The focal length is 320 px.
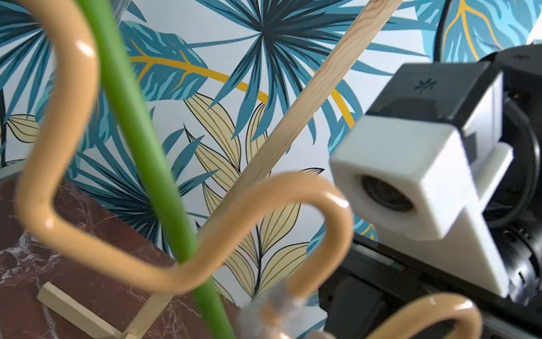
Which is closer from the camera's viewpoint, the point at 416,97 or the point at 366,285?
the point at 416,97

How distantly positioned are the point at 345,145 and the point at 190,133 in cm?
58.5

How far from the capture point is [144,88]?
25.20 inches

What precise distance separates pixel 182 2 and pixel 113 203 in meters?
0.423

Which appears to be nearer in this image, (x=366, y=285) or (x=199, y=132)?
(x=366, y=285)

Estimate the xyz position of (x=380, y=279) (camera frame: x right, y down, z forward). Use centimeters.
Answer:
(4.8, 4.7, 15.1)

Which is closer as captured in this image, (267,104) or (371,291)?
(371,291)

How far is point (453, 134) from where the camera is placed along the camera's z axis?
9.6cm

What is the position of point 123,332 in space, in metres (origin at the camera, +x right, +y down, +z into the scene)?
(-0.227, 0.233, 0.455)

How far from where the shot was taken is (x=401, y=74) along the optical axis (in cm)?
12.2

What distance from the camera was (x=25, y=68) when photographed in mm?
485

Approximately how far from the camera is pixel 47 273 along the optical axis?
43.8 cm

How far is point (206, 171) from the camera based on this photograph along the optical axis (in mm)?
680

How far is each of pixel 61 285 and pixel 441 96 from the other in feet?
1.729

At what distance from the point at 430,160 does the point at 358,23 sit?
26.8cm

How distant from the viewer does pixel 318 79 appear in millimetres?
341

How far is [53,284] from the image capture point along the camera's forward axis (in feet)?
1.416
